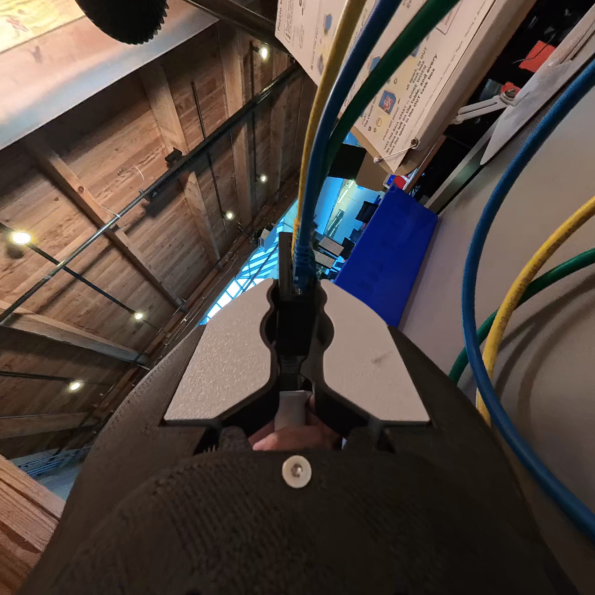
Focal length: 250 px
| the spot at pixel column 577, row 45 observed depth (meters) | 0.27 |
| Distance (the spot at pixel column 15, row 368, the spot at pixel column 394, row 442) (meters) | 4.43 |
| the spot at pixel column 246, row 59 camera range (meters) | 3.56 |
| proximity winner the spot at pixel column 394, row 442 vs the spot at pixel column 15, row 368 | spot at pixel column 394, row 442 |
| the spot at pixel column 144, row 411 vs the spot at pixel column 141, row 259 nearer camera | spot at pixel column 144, row 411 |
